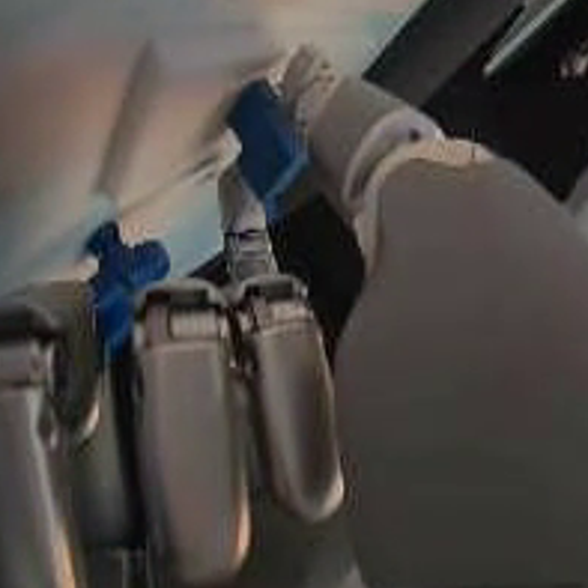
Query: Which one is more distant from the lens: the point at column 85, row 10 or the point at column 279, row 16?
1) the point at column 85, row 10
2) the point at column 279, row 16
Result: 2)
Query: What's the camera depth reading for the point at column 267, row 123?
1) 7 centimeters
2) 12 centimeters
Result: 2)
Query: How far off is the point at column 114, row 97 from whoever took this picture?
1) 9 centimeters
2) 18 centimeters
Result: 1)
